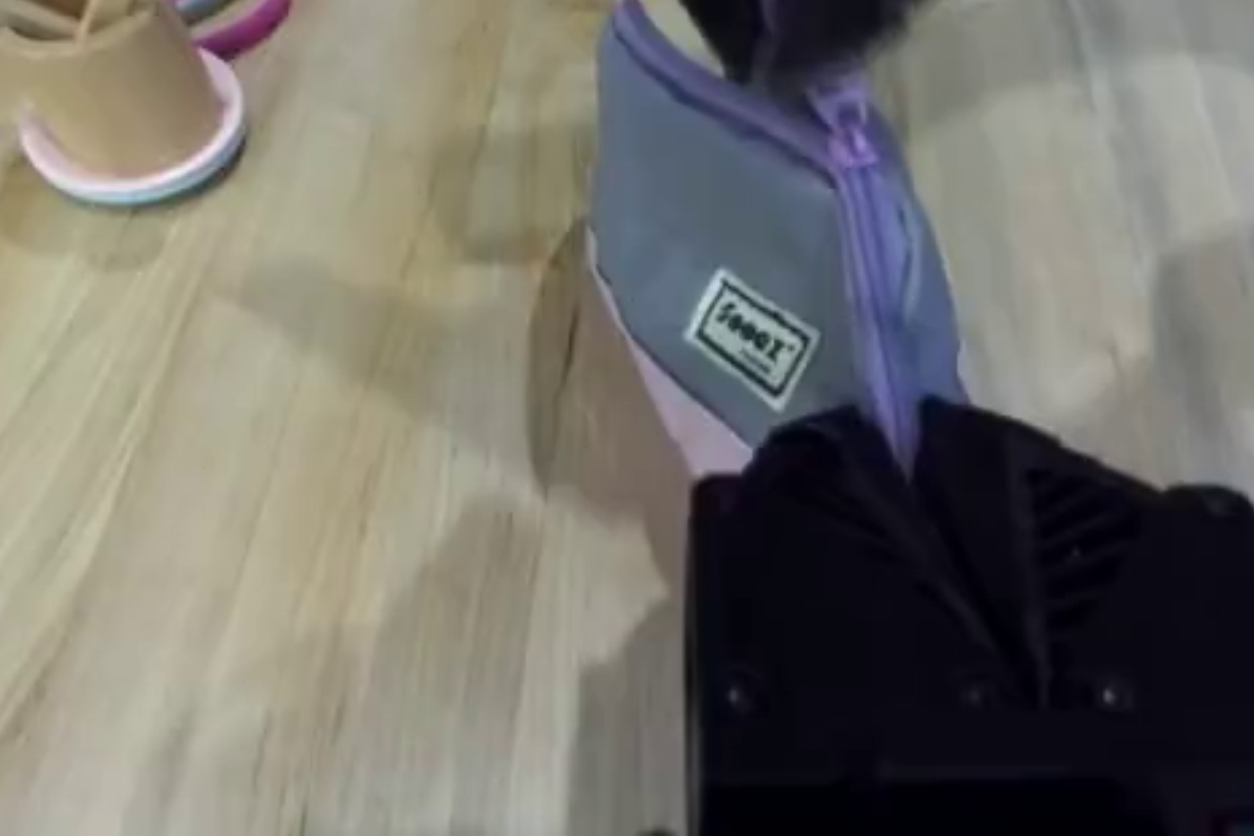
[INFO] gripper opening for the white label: 1.8 cm
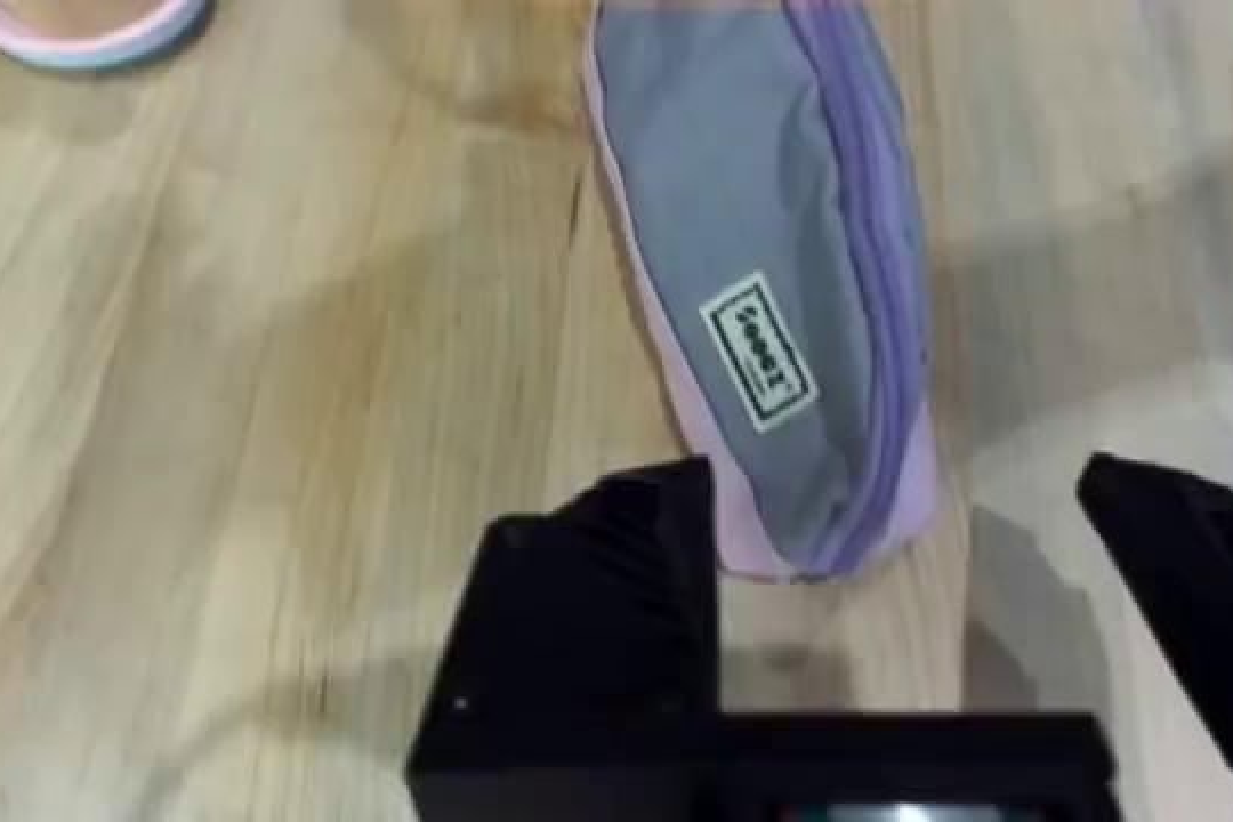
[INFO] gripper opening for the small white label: 1.9 cm
